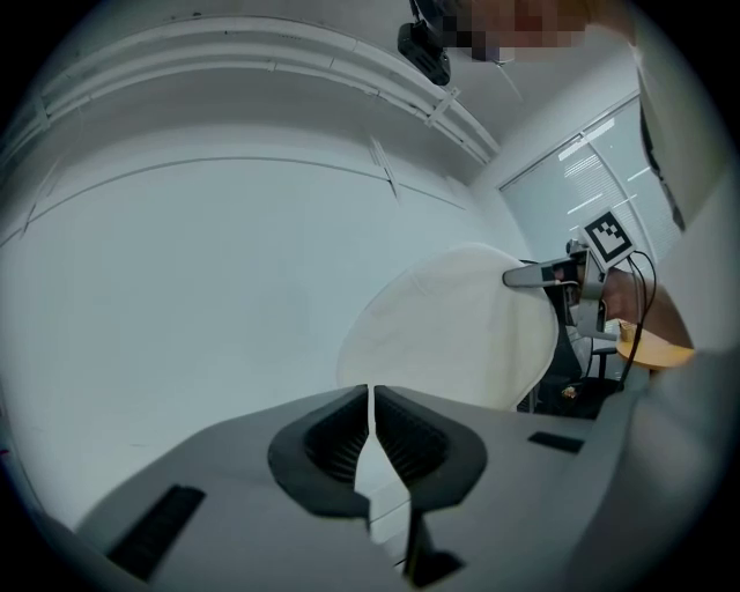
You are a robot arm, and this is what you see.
[INFO] depth to the spot at [524, 248]: 137.1 cm.
[INFO] 3D dist the spot at [275, 167] to the spot at [524, 248]: 211.3 cm.
[INFO] estimated depth of the spot at [275, 167]: 63.6 cm.
